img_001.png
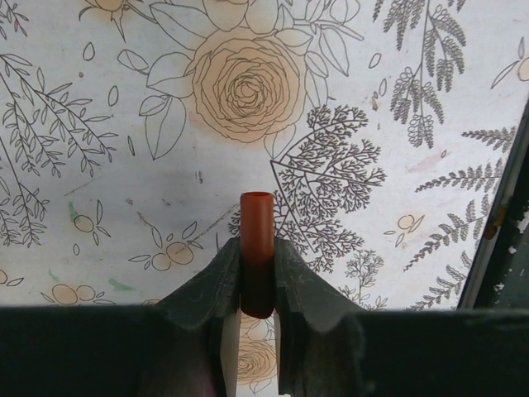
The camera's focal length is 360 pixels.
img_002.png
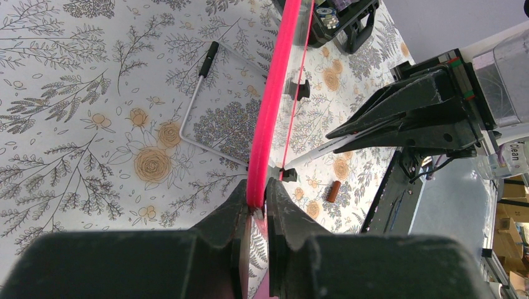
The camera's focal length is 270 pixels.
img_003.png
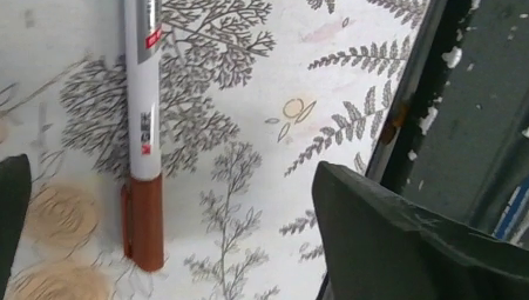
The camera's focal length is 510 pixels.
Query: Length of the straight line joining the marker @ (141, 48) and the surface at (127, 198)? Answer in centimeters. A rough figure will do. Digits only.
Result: 6
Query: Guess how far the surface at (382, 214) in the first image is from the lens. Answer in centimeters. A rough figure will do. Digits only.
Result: 16
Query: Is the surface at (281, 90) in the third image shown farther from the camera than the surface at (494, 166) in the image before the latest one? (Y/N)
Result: N
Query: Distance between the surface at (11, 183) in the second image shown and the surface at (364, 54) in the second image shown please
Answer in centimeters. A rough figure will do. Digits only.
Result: 63
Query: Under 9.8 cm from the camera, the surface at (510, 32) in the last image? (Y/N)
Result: N
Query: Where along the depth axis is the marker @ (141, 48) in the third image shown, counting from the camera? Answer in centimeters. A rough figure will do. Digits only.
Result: 14
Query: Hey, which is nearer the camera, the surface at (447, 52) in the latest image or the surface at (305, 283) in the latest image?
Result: surface at (447, 52) in the latest image
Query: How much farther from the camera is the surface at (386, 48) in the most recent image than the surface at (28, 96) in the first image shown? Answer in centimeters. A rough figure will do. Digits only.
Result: 5
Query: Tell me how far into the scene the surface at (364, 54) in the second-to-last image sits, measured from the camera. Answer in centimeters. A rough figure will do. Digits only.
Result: 60
